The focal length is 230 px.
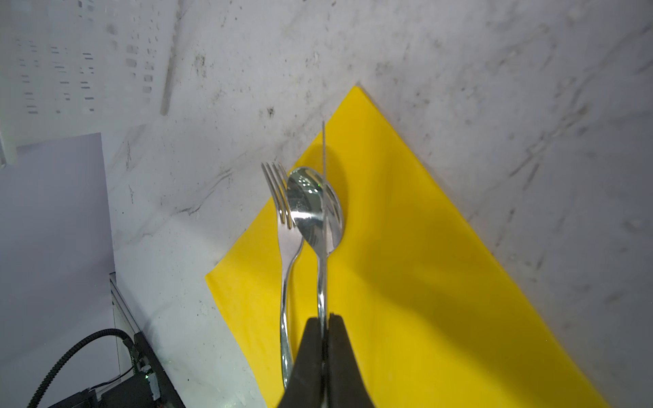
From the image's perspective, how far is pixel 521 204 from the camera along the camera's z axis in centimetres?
7.7

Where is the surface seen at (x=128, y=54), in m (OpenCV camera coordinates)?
(-0.156, -0.108, 0.183)

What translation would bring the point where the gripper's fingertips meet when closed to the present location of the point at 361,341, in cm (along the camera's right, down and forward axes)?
(2.1, 2.1, 2.6)

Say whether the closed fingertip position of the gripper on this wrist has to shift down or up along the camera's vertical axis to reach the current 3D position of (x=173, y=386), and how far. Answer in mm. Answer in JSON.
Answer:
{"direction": "down", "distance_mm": 208}

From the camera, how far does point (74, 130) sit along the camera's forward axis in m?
0.19

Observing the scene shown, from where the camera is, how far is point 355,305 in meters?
0.12

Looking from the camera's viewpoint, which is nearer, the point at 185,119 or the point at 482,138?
the point at 482,138

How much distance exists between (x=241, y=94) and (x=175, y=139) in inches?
4.75

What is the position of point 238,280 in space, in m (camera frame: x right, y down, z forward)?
(-0.068, 0.063, 0.186)

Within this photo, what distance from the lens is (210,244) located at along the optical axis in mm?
214

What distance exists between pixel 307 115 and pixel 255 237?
0.09 m

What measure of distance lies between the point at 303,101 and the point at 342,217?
2.54 inches

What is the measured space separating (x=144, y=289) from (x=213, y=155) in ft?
1.04

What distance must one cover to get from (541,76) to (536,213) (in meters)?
0.04

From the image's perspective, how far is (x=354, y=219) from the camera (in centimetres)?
11.5

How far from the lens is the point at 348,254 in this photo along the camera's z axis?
119 mm

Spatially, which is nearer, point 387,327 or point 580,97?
point 580,97

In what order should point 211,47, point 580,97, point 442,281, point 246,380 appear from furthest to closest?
1. point 246,380
2. point 211,47
3. point 442,281
4. point 580,97

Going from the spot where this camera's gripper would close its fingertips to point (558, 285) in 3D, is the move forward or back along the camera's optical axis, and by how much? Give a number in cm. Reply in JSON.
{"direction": "back", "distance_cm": 2.1}

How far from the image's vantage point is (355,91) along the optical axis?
10.8cm

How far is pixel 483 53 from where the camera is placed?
78mm

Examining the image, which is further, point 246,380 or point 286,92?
point 246,380

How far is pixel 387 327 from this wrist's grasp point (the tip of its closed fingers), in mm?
37

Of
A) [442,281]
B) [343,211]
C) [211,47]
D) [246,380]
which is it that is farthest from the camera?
[246,380]

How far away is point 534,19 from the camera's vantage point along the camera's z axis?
0.07 meters

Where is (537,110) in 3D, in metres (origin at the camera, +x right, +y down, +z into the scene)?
(0.068, -0.026, 0.072)

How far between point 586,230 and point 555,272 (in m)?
0.01
